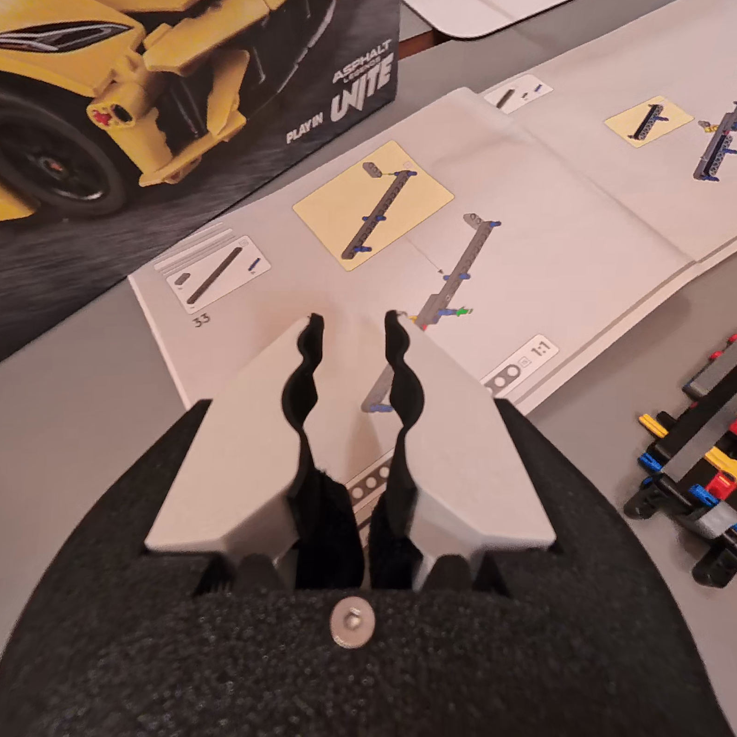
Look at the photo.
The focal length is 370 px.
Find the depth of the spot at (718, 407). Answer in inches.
Maybe 7.3 in.
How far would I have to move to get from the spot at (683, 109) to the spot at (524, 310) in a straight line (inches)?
8.5 in
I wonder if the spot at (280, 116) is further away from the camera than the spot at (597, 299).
Yes.
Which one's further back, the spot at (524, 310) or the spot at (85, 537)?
It would be the spot at (524, 310).
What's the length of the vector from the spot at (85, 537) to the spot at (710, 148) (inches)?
About 14.8 in apart.
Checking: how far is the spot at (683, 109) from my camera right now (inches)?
Depth: 10.4 in.
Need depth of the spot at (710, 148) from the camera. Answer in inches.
9.9 in from the camera.
